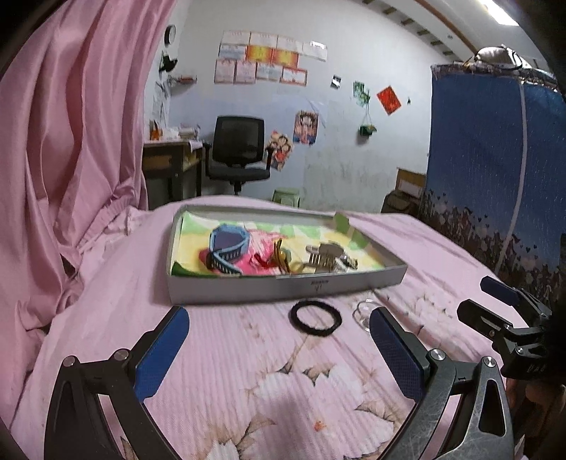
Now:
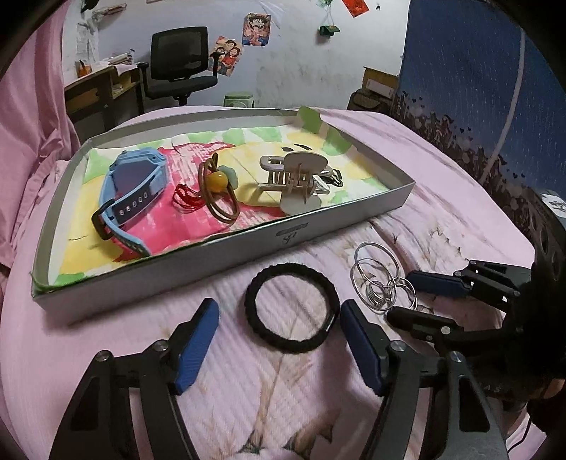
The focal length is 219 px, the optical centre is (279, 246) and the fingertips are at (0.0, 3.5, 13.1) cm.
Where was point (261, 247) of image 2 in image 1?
[301, 291]
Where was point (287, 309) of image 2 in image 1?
[312, 318]
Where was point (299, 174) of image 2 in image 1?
[326, 256]
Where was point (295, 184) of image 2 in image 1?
[324, 262]
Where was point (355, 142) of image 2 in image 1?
[371, 241]
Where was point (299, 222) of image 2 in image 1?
[324, 278]
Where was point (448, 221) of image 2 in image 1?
[437, 293]
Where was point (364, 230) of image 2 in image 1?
[366, 294]
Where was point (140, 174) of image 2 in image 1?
[234, 240]
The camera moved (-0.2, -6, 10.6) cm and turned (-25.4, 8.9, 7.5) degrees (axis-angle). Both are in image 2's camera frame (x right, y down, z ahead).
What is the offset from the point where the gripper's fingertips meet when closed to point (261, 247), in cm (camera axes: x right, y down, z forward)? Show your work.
Same point in image 1: (301, 291)
Lens distortion: small
Without the rotation = (301, 291) rotated by (25.4, -8.9, -7.5) degrees = (266, 191)
Shift in y = 191 - 247 = -56 px
Pixels from centre = 191 - 246 = -55 px
Depth = (focal length · move down - pixels from centre · move ahead) / shift = (219 · (-6) - (-55) · 10.6) / (-56) = (-1314 - (-583)) / (-56) = -731 / (-56) = 13.1 cm
Right of the camera = (x - centre x) · depth / focal length = (261 - 279) · 13.1 / 219 = -1.1 cm
Down from the camera = (y - centre y) · depth / focal length = (247 - 246) · 13.1 / 219 = 0.1 cm
From the fingertips = (right, down, depth) - fingertips = (-1.1, 0.1, 13.1) - (0.0, 3.5, 13.1) = (-1.1, -3.4, 0.0) cm
If I closed now, would that point be between the fingertips? no
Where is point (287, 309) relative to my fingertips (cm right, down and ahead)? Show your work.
Same point in image 1: (312, 318)
Lens distortion: small
Without the rotation = (312, 318) rotated by (25.4, -8.9, -7.5) degrees = (279, 216)
Shift in y = 216 - 309 = -93 px
Pixels from centre = 216 - 246 = -30 px
Depth = (focal length · move down - pixels from centre · move ahead) / shift = (219 · (-6) - (-30) · 10.6) / (-93) = (-1314 - (-318)) / (-93) = -996 / (-93) = 10.7 cm
Right of the camera = (x - centre x) · depth / focal length = (287 - 279) · 10.7 / 219 = 0.4 cm
Down from the camera = (y - centre y) · depth / focal length = (309 - 246) · 10.7 / 219 = 3.1 cm
From the fingertips = (right, down, depth) - fingertips = (0.4, 3.1, 10.7) - (0.0, 3.5, 13.1) = (0.4, -0.4, -2.4) cm
If I closed now, would that point be between the fingertips? yes
